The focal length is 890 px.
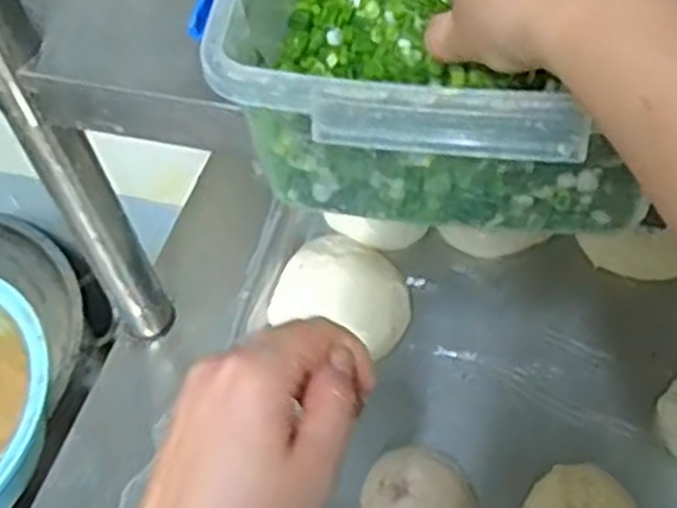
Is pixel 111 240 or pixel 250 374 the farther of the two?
pixel 111 240

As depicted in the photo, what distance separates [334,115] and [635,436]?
0.42 m

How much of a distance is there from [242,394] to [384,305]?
0.38 m

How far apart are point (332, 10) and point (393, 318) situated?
304 millimetres

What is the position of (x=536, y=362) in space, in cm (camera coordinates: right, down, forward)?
(15.5, 8.4, 69.3)

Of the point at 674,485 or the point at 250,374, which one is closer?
the point at 250,374

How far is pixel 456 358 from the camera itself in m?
0.70

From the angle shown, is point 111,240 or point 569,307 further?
point 569,307

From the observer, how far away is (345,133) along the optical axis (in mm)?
340

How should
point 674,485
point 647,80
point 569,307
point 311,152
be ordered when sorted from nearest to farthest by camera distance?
point 647,80
point 311,152
point 674,485
point 569,307

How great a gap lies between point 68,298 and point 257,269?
24.40 inches

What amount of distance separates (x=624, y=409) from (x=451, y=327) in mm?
146

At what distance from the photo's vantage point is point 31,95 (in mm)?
504

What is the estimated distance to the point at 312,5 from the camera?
45.9 centimetres

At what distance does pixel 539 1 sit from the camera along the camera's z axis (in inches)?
11.20

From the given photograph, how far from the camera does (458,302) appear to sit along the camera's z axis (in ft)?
2.37

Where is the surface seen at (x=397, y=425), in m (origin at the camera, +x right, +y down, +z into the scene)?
(0.045, 0.127, 0.668)

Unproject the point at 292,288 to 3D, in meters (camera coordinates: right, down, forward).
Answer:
(-0.035, 0.027, 0.708)

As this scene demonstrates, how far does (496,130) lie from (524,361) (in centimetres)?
40.2

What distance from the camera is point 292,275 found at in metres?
0.71

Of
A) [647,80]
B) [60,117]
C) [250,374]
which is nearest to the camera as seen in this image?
[647,80]

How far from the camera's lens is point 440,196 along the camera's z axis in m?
0.38

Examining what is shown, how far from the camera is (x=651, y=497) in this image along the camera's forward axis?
2.033 feet
